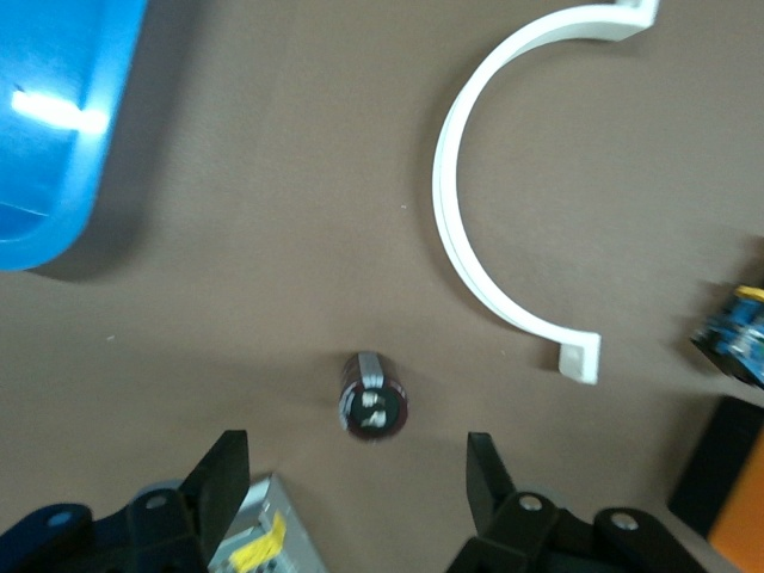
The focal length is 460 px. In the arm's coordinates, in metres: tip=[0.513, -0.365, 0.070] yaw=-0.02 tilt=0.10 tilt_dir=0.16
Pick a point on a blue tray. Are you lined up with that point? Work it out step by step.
Blue tray: pixel (67, 50)
Spot straight below the gripper: (354, 432)
Offset right in the picture: about -0.128 m
Offset up in the picture: about 0.171 m
Picture right, in the arm's axes = (cos(yaw), sin(yaw)) = (cos(-0.02), sin(-0.02)) = (1.000, -0.020)
Picture up, in the arm's axes = (-sin(yaw), cos(yaw)) = (0.020, 1.000)
Move = offset right * picture right + offset up * picture up = -0.128 * (1.000, -0.020) + 0.171 * (0.020, 1.000) = (-0.125, 0.174) m
New position = tip + move = (0.513, -0.365) + (-0.125, 0.174) = (0.388, -0.191) m
Length of the move = sqrt((-0.125)^2 + 0.174^2) = 0.214 m
Lined up (within 0.02 m)? 0.214 >= 0.02, so no
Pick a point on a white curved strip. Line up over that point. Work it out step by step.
White curved strip: pixel (618, 20)
Spot straight below the gripper: (354, 432)
Offset right in the picture: about 0.127 m
Offset up in the picture: about 0.183 m
Picture right, in the arm's axes = (cos(yaw), sin(yaw)) = (cos(-0.02), sin(-0.02)) = (1.000, -0.020)
Picture up, in the arm's axes = (-sin(yaw), cos(yaw)) = (0.020, 1.000)
Move = offset right * picture right + offset up * picture up = 0.127 * (1.000, -0.020) + 0.183 * (0.020, 1.000) = (0.131, 0.180) m
New position = tip + move = (0.513, -0.365) + (0.131, 0.180) = (0.644, -0.185) m
Length of the move = sqrt(0.131^2 + 0.180^2) = 0.223 m
Lined up already (within 0.02 m)? 0.223 >= 0.02, so no
